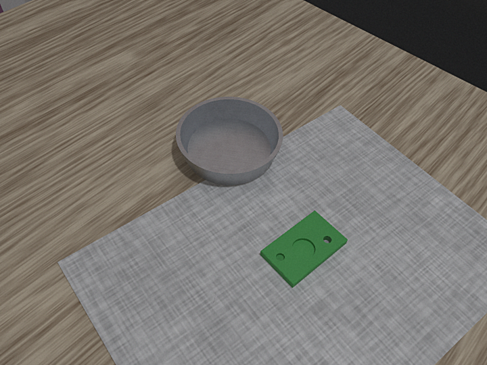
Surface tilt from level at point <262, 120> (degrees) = 74
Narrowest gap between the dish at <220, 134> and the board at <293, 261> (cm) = 7
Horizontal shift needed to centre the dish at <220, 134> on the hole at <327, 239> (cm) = 16
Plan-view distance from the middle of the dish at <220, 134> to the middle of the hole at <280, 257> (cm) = 16
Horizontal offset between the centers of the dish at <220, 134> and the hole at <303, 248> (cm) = 16
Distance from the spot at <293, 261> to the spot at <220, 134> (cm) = 19
